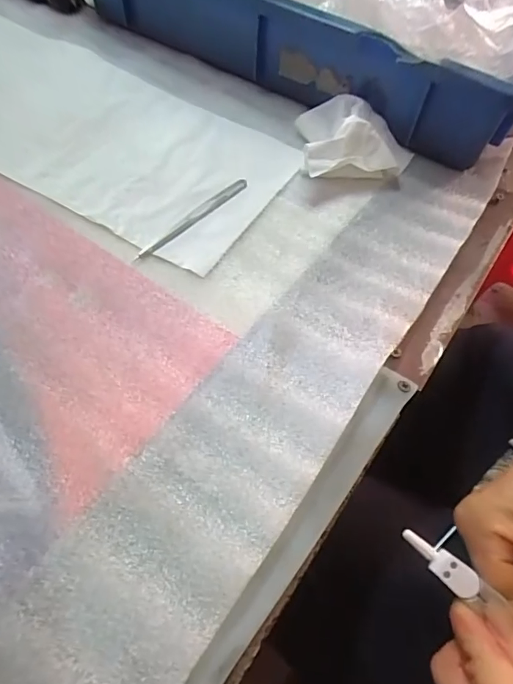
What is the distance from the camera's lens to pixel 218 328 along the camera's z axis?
28.0cm

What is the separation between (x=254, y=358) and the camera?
0.27 metres

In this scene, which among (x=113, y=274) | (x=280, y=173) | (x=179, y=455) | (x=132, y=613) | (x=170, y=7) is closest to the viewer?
(x=132, y=613)

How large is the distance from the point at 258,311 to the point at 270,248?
0.185 ft

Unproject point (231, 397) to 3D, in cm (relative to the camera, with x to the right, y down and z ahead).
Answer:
(-1.3, 3.0, 25.1)

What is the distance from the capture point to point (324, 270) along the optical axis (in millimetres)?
311

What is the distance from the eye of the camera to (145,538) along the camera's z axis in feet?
0.69

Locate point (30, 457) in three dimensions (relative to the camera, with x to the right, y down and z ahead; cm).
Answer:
(-11.3, 5.8, 23.4)

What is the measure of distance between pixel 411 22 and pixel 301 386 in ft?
0.82

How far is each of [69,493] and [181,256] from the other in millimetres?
161

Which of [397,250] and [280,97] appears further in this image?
[280,97]

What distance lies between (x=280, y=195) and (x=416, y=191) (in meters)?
0.11

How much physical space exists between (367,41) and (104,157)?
0.21m

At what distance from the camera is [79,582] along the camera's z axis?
7.93 inches

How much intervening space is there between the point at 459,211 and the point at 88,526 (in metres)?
0.32

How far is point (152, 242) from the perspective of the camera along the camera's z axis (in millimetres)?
319

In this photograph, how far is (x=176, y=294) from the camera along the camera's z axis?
296 mm

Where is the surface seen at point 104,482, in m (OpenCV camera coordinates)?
(-0.073, 0.067, 0.225)

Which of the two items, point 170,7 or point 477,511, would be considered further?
point 170,7

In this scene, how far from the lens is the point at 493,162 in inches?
14.80

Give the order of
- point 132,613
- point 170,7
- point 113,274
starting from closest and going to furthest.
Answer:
point 132,613
point 113,274
point 170,7

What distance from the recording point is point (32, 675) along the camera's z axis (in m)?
0.18

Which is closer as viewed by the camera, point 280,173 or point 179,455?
point 179,455
